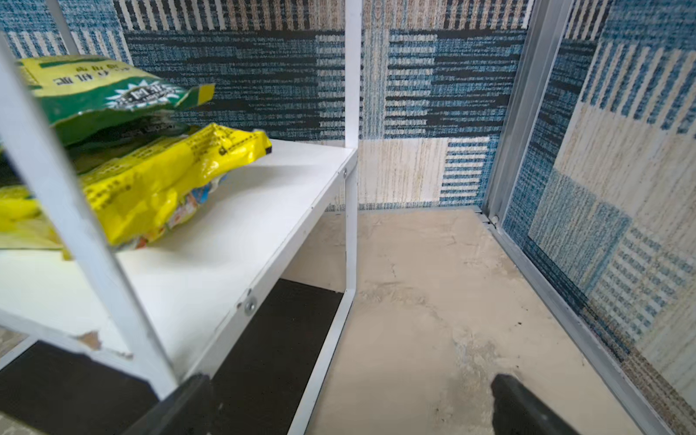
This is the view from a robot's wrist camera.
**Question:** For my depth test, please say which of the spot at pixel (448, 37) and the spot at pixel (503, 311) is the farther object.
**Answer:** the spot at pixel (448, 37)

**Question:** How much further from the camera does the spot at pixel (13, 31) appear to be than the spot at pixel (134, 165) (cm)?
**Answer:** 27.8 cm

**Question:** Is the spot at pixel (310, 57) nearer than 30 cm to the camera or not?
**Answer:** no

